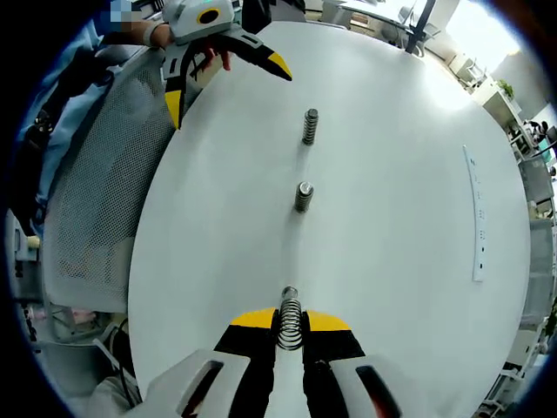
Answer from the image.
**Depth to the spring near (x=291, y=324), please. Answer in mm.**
Around 100 millimetres.

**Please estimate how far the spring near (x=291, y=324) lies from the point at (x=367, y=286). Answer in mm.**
Around 141 millimetres.

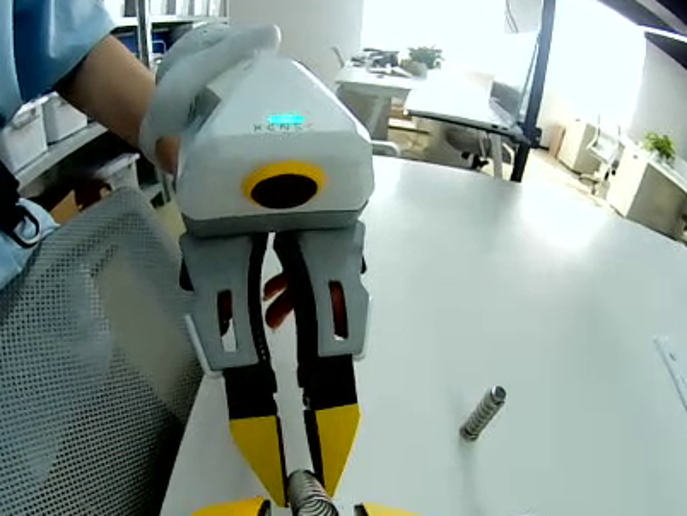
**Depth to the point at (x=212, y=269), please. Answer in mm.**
Around 152 millimetres.

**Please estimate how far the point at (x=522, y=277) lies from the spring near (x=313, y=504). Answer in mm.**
Around 419 millimetres.

